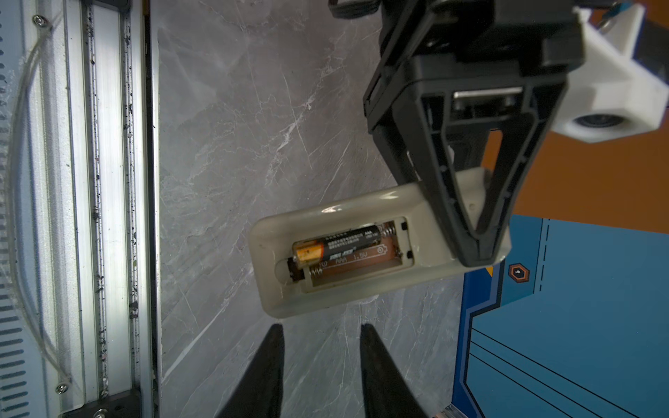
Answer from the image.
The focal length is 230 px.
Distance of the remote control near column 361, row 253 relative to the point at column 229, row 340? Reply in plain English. A straight line from the point at column 229, row 340 to the remote control near column 361, row 253 would be 12.6 in long.
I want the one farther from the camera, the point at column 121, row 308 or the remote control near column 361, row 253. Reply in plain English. Measured from the camera, the farther of the point at column 121, row 308 and the remote control near column 361, row 253 is the point at column 121, row 308.
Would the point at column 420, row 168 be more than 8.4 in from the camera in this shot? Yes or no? no
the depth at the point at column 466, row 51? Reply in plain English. Along the camera's viewing axis, the point at column 466, row 51 is 3.4 in out.
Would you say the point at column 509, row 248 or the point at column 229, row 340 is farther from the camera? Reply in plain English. Of the pair the point at column 509, row 248 and the point at column 229, row 340, the one farther out is the point at column 229, row 340.
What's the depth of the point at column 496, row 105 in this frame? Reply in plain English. The point at column 496, row 105 appears at a camera distance of 3.9 in.
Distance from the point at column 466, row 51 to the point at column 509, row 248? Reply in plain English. The straight-line distance between the point at column 509, row 248 and the point at column 466, row 51 is 3.6 in.
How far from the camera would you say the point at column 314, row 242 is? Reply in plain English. The point at column 314, row 242 appears at a camera distance of 4.5 in.
